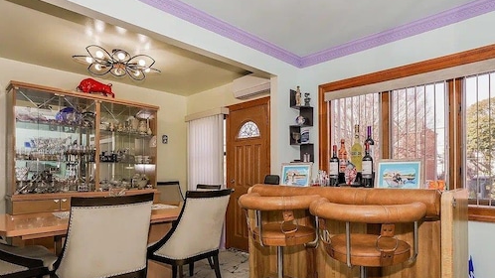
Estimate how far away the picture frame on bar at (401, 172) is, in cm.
197.7
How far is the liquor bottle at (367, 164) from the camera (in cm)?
215.8
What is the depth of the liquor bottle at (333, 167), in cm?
239.8
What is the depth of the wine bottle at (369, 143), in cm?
215.8
